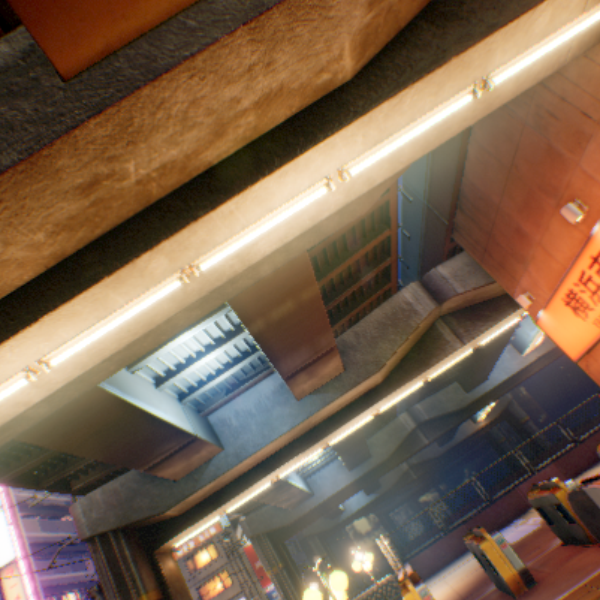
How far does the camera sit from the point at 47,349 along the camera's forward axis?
6.31 m

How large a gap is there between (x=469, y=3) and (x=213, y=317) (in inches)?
351

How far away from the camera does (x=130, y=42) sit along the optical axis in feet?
18.4

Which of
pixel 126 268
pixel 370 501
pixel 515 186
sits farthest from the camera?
pixel 370 501

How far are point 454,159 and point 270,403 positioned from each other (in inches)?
409

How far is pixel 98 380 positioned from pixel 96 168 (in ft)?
14.7

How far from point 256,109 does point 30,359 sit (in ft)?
14.5

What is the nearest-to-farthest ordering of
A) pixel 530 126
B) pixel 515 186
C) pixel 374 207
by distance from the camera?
pixel 530 126 → pixel 515 186 → pixel 374 207

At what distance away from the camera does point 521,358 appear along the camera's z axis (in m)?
38.7

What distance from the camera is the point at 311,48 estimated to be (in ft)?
19.6

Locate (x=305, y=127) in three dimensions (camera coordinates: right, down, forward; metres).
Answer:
(0.06, -2.23, 6.45)

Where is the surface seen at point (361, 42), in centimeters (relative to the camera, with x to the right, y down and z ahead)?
(77, -326, 639)

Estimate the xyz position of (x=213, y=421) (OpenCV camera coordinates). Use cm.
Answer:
(-335, 469, 1795)

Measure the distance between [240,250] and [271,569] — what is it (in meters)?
35.2

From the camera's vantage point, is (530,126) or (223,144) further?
(530,126)

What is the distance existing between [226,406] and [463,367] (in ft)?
74.2

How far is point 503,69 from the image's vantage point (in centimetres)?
722

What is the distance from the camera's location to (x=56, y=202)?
555 centimetres

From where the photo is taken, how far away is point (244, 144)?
646cm

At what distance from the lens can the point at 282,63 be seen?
5.88 meters

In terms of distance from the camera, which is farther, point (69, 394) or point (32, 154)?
point (69, 394)

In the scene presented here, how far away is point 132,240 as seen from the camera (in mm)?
6150

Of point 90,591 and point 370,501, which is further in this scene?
point 370,501
